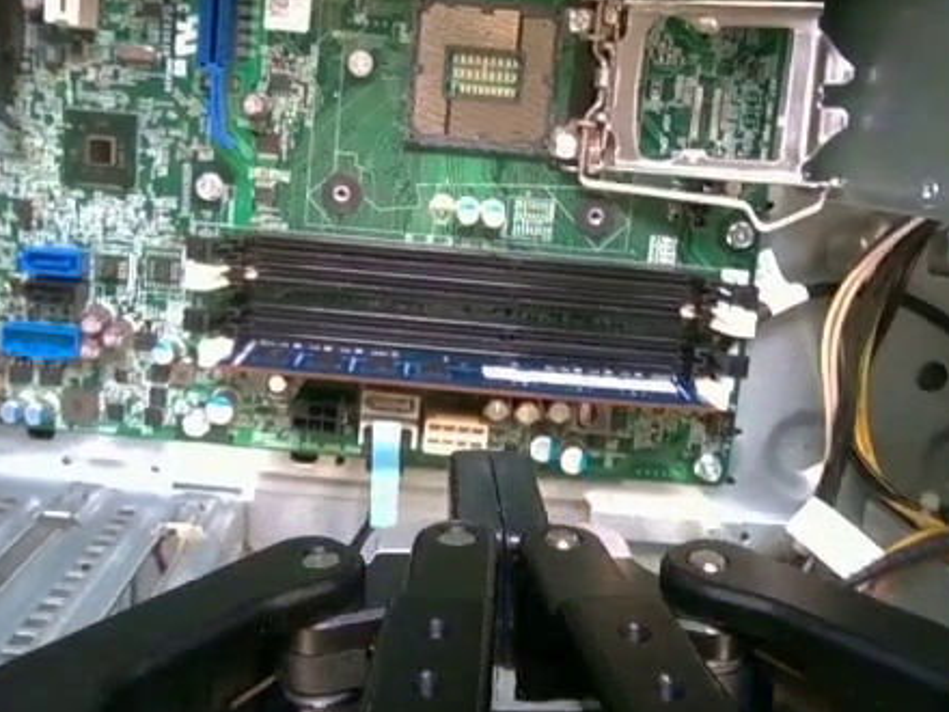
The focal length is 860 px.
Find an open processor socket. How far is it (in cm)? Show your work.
Pixel: (479, 65)
Opposite edges: (478, 149), (490, 3)
Apparent span = √((490 - 478)² + (149 - 3)²) = 146 px
Real span ≈ 4.2 cm
Depth = focal length · real span / apparent span = 860 · 4.2 / 146 = 24.7 cm
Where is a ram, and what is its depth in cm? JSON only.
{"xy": [447, 363], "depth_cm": 24.4}
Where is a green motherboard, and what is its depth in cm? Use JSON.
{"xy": [382, 1], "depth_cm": 24.5}
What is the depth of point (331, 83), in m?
0.248
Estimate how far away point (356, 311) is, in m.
0.251
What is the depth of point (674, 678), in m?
0.081
